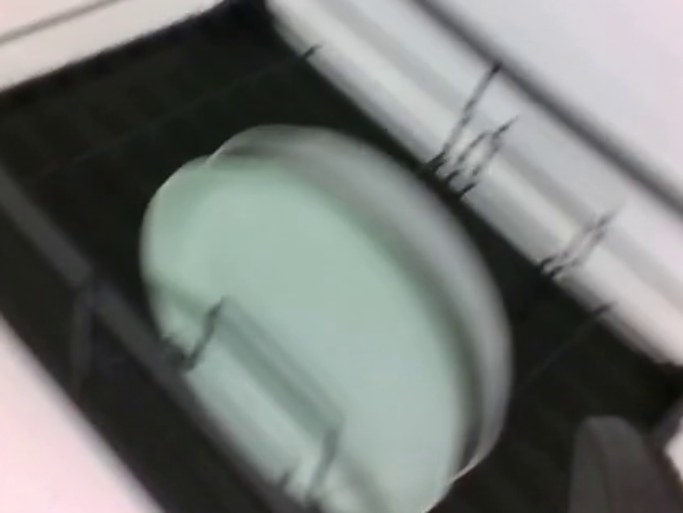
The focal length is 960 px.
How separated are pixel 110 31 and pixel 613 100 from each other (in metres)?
0.306

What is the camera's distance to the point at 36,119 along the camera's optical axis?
1.703 ft

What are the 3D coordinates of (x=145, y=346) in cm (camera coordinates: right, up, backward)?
(-7.5, -3.5, -37.1)

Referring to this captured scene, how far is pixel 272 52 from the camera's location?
590 mm

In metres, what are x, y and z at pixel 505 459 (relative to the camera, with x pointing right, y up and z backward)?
(0.080, -0.099, -0.484)

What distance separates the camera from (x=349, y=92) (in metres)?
0.603

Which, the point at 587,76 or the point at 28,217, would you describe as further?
the point at 587,76

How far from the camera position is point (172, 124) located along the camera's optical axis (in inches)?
21.41

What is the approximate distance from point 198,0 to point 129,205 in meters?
0.181

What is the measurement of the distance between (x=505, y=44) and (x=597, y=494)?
0.516m

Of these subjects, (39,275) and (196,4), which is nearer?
(39,275)

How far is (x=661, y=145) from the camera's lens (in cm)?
57.1

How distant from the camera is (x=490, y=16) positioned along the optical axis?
0.578 metres

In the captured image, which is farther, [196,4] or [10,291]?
[196,4]

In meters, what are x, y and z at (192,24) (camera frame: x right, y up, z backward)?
(-0.091, 0.141, -0.583)

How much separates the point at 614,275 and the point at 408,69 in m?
0.183

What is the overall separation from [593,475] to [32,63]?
52.5cm

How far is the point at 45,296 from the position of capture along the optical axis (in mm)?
445

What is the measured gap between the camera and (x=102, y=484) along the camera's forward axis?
0.466 metres

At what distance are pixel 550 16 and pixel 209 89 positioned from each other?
7.94 inches

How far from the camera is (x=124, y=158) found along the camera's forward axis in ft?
1.718
